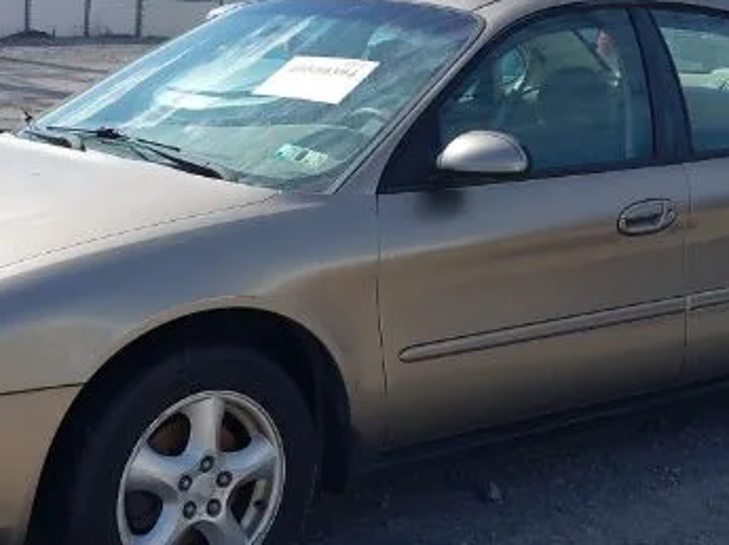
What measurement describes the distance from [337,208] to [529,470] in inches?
59.9

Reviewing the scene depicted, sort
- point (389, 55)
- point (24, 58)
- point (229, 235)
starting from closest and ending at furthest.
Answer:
point (229, 235), point (389, 55), point (24, 58)

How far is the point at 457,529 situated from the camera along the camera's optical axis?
13.9ft

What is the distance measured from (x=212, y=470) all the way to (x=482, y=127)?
1.31 m

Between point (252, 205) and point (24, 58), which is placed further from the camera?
point (24, 58)

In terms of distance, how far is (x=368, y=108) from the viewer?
393 centimetres

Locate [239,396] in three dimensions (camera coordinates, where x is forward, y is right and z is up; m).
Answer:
(3.43, -0.31, -0.31)

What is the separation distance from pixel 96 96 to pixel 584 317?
1.77 meters

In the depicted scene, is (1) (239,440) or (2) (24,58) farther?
(2) (24,58)

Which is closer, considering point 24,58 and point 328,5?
point 328,5

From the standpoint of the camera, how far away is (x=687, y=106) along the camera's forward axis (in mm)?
4594

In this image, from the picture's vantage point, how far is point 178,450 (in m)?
3.41

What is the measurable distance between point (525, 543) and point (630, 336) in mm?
728

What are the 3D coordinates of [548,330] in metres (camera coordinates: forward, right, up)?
(4.09, 0.54, -0.17)

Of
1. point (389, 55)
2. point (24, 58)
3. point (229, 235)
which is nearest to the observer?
point (229, 235)

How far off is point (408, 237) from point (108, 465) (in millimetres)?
1050

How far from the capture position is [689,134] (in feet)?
15.0

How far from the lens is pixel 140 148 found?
3961 millimetres

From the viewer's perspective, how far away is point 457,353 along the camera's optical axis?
3.88 m

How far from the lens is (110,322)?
315 cm

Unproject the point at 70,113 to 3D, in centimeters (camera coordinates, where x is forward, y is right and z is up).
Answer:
(448, -97, 53)

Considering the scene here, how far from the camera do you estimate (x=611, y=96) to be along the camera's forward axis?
443 centimetres

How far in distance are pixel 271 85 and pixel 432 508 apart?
4.66ft
